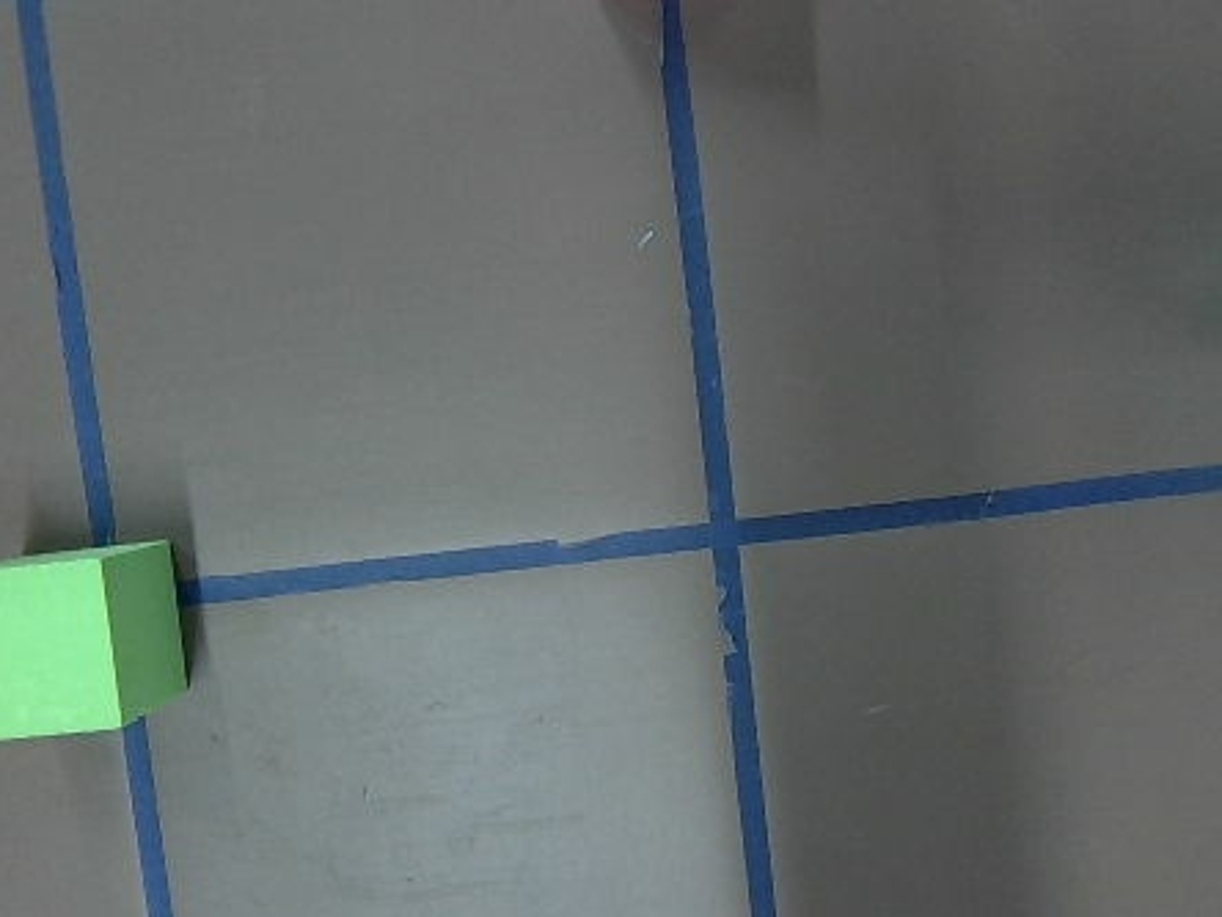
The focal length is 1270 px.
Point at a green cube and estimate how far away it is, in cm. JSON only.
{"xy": [64, 640], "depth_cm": 45.3}
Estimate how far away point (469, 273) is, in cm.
48.8
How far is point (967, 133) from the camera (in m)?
0.47
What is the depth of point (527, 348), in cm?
48.9
